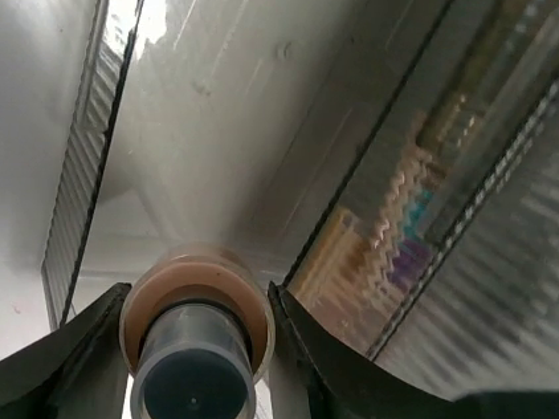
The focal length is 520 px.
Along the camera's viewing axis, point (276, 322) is 13 cm out.
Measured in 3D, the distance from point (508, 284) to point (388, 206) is 5 cm.
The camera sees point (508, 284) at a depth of 14 cm.
